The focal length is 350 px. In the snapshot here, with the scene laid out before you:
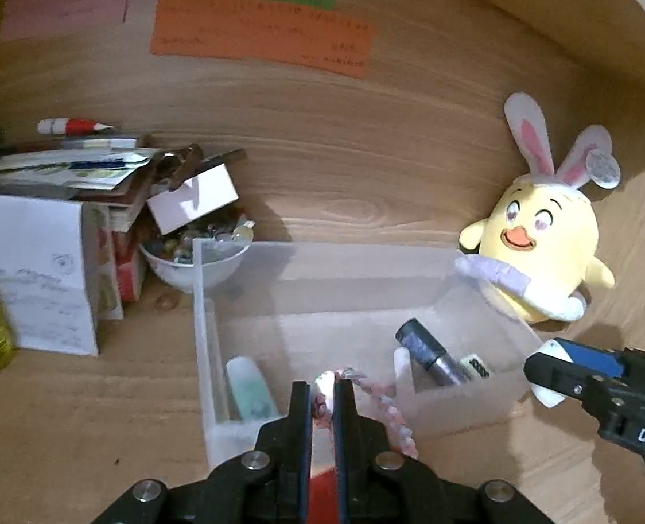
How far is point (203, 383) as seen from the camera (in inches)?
6.08

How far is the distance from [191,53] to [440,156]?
29.2 centimetres

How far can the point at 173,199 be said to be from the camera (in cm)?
27.0

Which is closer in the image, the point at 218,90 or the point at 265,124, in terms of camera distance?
the point at 218,90

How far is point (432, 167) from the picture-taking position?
39.7 cm

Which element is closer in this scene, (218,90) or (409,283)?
(218,90)

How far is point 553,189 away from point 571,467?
294 mm

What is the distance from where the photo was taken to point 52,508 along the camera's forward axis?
4.93 inches

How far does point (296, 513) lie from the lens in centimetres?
5.7

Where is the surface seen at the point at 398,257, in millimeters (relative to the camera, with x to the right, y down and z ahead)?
(71, -4, 325)

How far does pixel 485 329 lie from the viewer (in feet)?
0.995

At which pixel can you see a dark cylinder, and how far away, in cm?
(431, 350), 28.2 cm

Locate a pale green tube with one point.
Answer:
[251, 391]

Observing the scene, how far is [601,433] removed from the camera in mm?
109

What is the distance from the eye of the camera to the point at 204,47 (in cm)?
26.8

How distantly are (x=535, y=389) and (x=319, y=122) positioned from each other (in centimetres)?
30.2

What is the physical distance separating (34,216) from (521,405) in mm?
422

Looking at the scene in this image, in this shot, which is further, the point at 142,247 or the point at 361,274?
the point at 361,274

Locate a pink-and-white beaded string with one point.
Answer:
(391, 414)

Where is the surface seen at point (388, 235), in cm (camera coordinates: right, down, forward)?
(8.2, -3.4, 43.6)

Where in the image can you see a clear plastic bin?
(324, 259)
